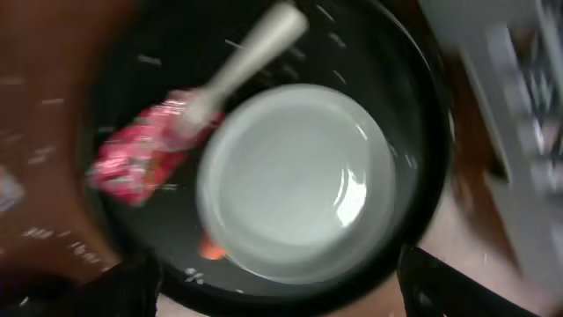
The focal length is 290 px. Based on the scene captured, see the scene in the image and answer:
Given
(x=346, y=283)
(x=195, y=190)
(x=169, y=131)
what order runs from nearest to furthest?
1. (x=169, y=131)
2. (x=195, y=190)
3. (x=346, y=283)

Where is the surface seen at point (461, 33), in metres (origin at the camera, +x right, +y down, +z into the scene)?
(0.157, -0.110, 0.247)

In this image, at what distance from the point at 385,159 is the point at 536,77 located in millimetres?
135

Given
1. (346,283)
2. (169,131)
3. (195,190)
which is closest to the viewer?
(169,131)

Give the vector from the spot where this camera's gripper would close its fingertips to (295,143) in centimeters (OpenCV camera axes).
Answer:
(1.4, -5.0, 19.1)

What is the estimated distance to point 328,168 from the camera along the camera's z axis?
29.5cm

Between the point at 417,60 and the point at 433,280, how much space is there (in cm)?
25.7

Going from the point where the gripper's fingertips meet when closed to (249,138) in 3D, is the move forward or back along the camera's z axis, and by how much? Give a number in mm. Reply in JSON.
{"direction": "forward", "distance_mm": 186}

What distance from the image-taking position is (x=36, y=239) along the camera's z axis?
0.296 meters

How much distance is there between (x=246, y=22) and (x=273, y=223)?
7.88 inches

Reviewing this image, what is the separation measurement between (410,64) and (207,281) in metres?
0.312

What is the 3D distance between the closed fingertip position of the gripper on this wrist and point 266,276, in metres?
0.244

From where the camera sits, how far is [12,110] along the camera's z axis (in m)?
0.267

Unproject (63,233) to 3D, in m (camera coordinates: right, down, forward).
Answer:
(-0.229, 0.078, 0.297)

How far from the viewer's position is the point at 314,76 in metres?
0.275

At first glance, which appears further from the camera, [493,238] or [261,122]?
[493,238]

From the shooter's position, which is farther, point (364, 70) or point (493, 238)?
point (493, 238)

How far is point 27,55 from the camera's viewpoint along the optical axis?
10.15 inches

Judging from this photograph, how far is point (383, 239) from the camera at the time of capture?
32.0 centimetres

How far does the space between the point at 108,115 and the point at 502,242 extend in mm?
457

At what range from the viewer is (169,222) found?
299mm

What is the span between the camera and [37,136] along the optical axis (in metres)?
0.274

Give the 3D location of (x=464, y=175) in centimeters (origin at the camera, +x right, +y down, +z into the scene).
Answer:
(20.3, 1.8, 31.5)

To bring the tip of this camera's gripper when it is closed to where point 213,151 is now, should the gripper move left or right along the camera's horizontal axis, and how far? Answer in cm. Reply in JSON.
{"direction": "left", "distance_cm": 6.6}

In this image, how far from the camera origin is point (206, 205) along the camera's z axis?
0.281 m

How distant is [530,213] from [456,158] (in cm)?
8.4
